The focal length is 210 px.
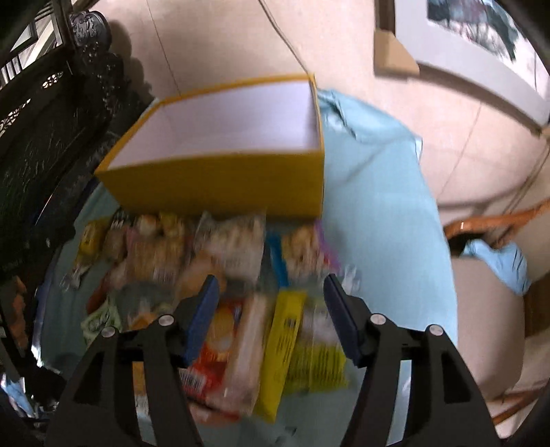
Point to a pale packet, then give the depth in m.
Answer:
[245, 350], 0.156 m

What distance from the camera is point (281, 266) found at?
0.233 metres

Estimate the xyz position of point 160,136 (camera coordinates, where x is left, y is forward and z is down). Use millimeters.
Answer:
(240, 377, -190)

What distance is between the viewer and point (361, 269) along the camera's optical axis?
0.729 ft

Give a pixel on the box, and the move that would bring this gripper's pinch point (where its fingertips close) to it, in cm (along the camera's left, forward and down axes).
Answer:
[219,185], offset (5.9, 9.5, -8.0)

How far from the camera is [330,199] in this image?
0.283 metres

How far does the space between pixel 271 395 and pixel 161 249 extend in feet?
0.678

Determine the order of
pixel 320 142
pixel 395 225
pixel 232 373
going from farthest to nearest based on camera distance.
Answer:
pixel 395 225 → pixel 320 142 → pixel 232 373

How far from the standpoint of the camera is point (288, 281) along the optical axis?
224 millimetres

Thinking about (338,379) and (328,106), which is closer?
(338,379)

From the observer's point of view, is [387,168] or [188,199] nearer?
[188,199]

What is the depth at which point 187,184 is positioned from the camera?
22.7 centimetres

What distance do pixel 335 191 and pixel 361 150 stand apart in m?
0.118

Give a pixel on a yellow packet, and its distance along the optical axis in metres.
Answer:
(281, 346), 0.168 metres

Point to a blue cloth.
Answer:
[504,264]

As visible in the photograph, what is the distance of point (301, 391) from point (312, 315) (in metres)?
0.082

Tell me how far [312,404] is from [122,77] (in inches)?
26.85

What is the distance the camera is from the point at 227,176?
8.31 inches

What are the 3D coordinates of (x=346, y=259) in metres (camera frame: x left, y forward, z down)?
(-0.085, 0.232, 0.040)

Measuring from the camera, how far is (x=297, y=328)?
0.176m

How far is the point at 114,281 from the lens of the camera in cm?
23.8
